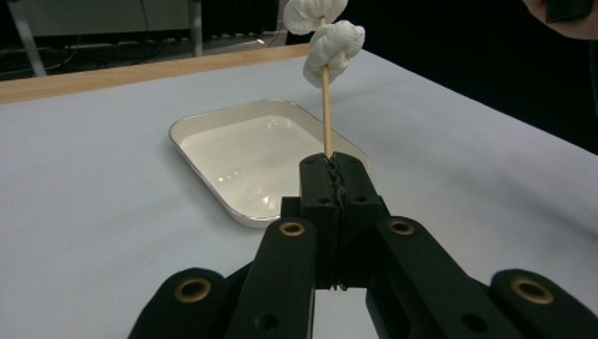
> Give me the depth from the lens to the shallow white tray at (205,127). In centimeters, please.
about 31.3 centimeters
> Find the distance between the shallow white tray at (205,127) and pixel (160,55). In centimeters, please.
about 185.0 centimeters
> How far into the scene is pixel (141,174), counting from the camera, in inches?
about 10.1 inches
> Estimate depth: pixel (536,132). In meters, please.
about 0.465 meters
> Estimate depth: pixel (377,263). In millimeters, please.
about 71 millimeters
